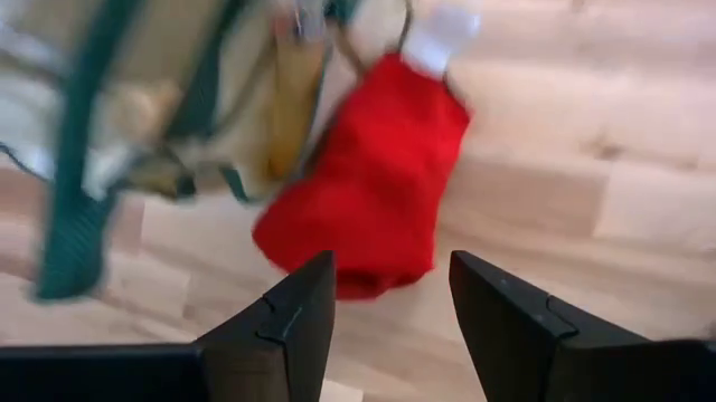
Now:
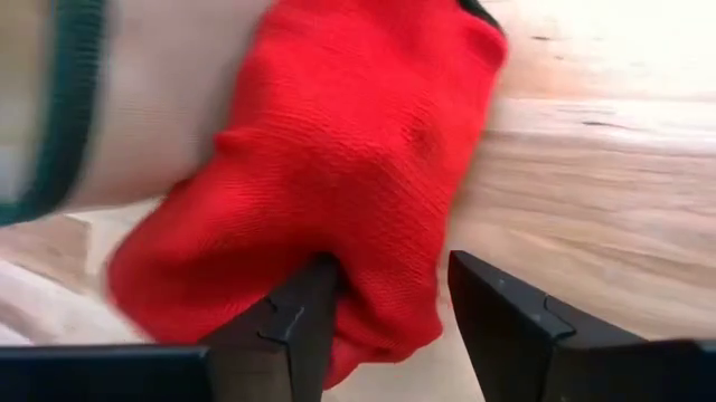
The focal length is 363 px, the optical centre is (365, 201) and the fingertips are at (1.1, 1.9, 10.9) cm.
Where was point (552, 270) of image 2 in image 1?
[478, 228]
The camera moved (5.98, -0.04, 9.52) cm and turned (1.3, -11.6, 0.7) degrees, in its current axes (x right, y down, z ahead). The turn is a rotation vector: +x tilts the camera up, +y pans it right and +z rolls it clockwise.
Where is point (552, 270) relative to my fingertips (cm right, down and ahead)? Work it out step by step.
Same point in image 1: (478, 228)
Lens distortion: small
Corrected for the turn = (478, 228) rotated by (-1.3, 11.6, -0.7) degrees = (566, 237)
Parallax in y = 237 − 270 = -33 px
Pixels from centre = 237 − 201 = 36 px
Depth = (focal length × move down − pixels from centre × move ahead) / parallax = (363 × (-0.04) − 36 × 9.52) / (-33) = (-14.52 − 342.72) / (-33) = -357.24 / (-33) = 10.8 cm
Right of the camera = (x − centre x) × depth / focal length = (552 − 365) × 10.8 / 363 = 5.6 cm
Down from the camera = (y − centre y) × depth / focal length = (270 − 201) × 10.8 / 363 = 2.1 cm
From the fingertips = (right, down, depth) − fingertips = (5.6, 2.1, 10.8) − (1.1, 1.9, 10.9) = (4.5, 0.2, -0.1) cm
Between the fingers? maybe
